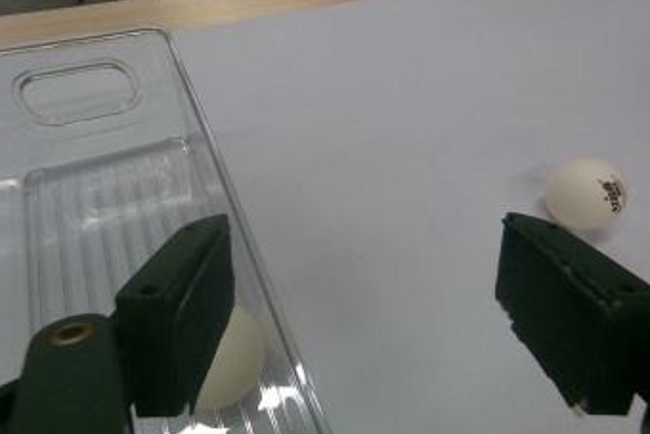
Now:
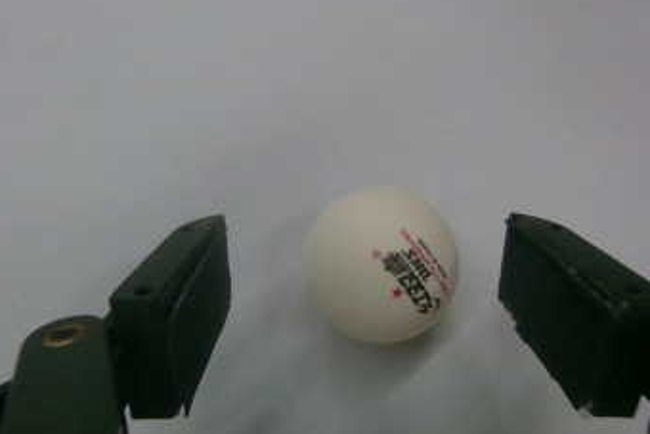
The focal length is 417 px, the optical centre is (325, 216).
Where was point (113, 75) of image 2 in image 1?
[407, 79]
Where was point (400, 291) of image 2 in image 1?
[607, 199]
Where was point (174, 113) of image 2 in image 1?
[447, 107]
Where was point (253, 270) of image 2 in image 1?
[504, 192]
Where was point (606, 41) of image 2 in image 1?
out of view
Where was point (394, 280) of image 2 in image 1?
[605, 193]
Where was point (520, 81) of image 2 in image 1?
[649, 122]
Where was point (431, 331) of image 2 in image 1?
[597, 235]
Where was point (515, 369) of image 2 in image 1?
[639, 259]
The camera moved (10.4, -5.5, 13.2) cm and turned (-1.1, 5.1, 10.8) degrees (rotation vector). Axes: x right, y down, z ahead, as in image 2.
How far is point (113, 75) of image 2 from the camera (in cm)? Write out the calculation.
Match in image 1: (407, 79)
Lens distortion: small
Corrected for the turn = (407, 79) rotated by (1.1, -5.1, -10.8) degrees = (342, 62)
Disparity in x = 342 − 113 = 229 px
Pixels from centre = 342 − 325 = 17 px
Depth = (focal length × move right − pixels from centre × move ahead) / disparity = (417 × 10.4 − 17 × 13.2) / 229 = (4336.8 − 224.4) / 229 = 4112.4 / 229 = 18.0 cm
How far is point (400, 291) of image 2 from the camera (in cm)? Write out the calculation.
Match in image 1: (607, 199)
Lens distortion: small
Corrected for the turn = (607, 199) rotated by (1.1, -5.1, -10.8) degrees = (548, 146)
Disparity in x = 548 − 400 = 148 px
Pixels from centre = 548 − 325 = 223 px
Depth = (focal length × move right − pixels from centre × move ahead) / disparity = (417 × 10.4 − 223 × 13.2) / 148 = (4336.8 − 2943.6) / 148 = 1393.2 / 148 = 9.4 cm
